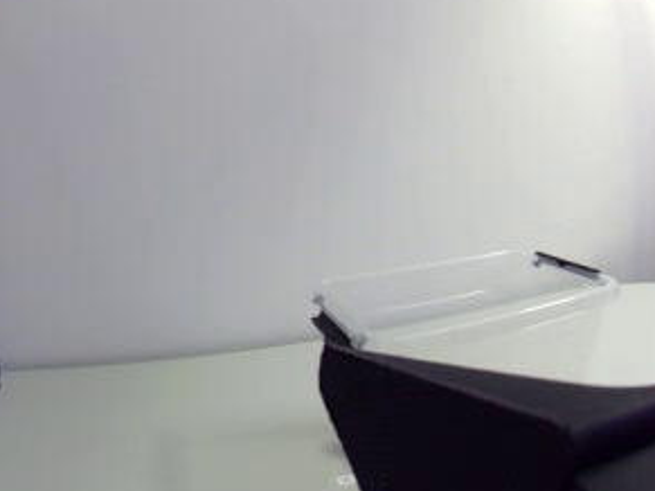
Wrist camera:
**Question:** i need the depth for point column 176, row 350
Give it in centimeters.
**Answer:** Close to 78.6 cm.

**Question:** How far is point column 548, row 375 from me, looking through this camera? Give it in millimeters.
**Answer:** Close to 659 mm.

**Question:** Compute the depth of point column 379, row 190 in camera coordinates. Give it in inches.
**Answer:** 33.4 in from the camera.

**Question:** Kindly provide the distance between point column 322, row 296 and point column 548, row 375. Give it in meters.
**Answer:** Approximately 0.380 m.

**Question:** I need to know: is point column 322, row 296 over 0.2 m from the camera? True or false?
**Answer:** true

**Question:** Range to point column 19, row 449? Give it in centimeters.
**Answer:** 48.6 cm or so.

